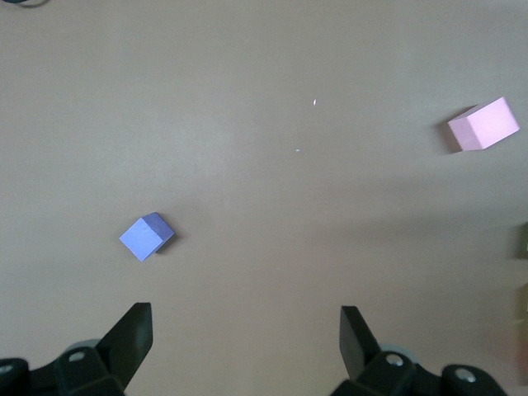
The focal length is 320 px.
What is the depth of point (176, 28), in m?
0.583
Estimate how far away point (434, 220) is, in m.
0.591
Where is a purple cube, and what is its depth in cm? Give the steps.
Pixel: (149, 233)
Edges: (131, 250), (163, 220)
Size in the image = sqrt((163 - 131)^2 + (250 - 220)^2) = 44 px
Actual size: about 7.8 cm
Distance from the camera = focal length * actual size / size in the image = 320 * 7.8 / 44 = 56.7 cm
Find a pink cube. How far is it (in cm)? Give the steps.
Pixel: (488, 123)
Edges: (475, 107), (493, 143)
Size in the image = sqrt((493 - 475)^2 + (143 - 107)^2) = 40 px
Actual size: about 6.5 cm
Distance from the camera = focal length * actual size / size in the image = 320 * 6.5 / 40 = 52.0 cm
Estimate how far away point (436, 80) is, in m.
0.562
